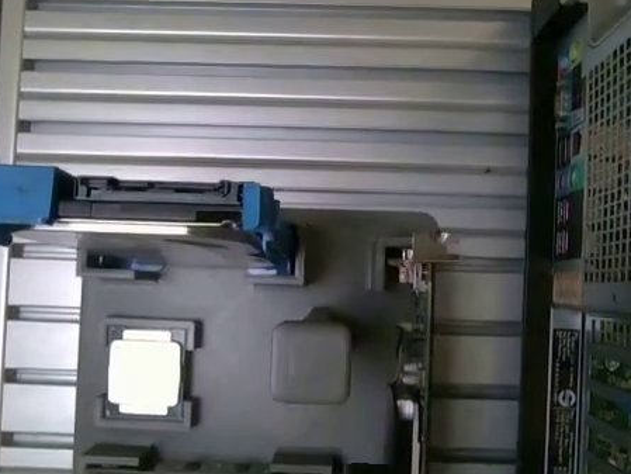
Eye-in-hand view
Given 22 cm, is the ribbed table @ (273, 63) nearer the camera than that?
No
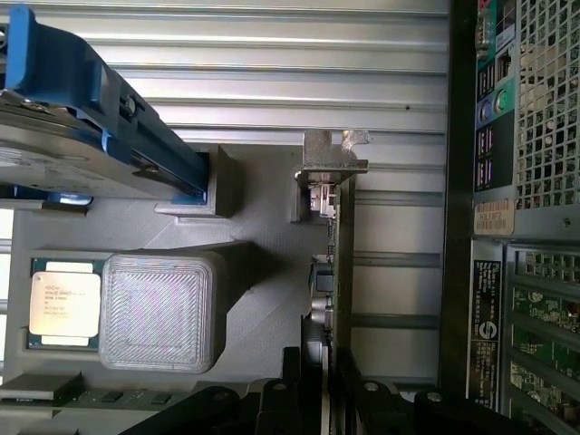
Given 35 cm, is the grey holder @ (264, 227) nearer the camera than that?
Yes
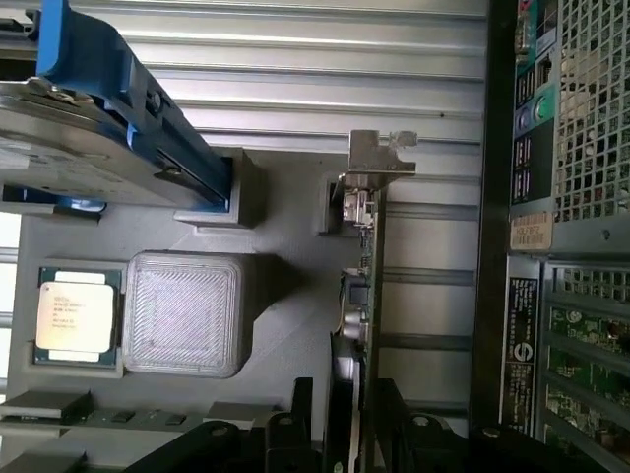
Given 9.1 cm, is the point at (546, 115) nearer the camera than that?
No
